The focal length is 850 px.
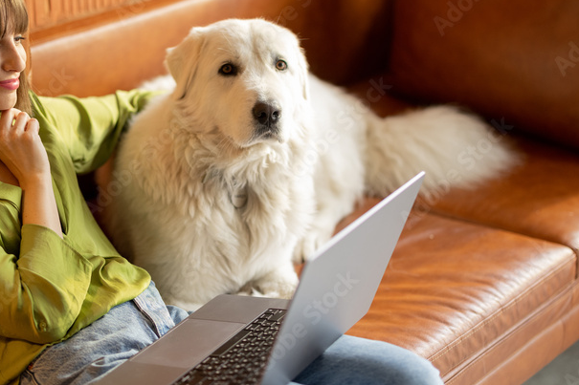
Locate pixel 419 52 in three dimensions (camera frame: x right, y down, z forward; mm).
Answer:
(427, -464, 2831)

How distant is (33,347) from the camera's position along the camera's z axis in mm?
1466

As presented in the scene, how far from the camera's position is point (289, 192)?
1.97 meters

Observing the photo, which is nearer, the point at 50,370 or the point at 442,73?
the point at 50,370

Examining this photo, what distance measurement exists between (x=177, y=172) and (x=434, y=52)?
4.05 ft

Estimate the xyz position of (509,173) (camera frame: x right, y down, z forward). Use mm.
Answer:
(639, -57, 2538)

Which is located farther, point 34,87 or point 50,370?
point 34,87

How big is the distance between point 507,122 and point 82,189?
4.46ft

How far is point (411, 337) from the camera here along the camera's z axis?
1.81m

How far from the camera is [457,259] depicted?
2.13 meters

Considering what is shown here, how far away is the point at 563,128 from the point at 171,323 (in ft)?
4.85

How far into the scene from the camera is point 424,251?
2180 mm

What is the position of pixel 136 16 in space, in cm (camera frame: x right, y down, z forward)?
(-42, -48, 229)

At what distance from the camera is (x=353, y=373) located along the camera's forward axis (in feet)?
5.01

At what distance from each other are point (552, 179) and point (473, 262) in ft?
1.76

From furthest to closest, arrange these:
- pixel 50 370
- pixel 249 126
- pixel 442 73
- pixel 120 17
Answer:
pixel 442 73 → pixel 120 17 → pixel 249 126 → pixel 50 370

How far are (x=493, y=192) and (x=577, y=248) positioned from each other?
1.05ft

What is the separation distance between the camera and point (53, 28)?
2.17m

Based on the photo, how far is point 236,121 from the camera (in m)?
1.76

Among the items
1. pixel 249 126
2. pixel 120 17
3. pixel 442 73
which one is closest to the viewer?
pixel 249 126

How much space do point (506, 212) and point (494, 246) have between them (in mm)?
198

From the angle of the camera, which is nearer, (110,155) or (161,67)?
(110,155)

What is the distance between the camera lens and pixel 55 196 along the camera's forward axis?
1640 mm
